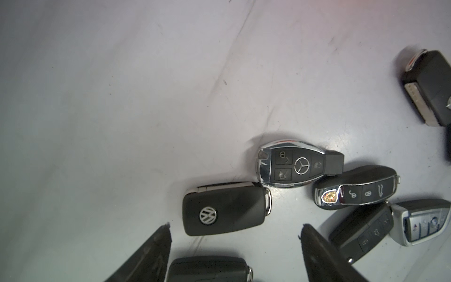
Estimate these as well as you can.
Q: Is the black car key at pixel x=365, y=185 still farther away than 2 cm along the line the tool tip is pointing? Return a boolean.
A: true
Q: If you want to line up with the black car key at pixel x=365, y=185, is it a left or a right move? Use a full sentence.
A: With the gripper as reference, the black car key at pixel x=365, y=185 sits to the right.
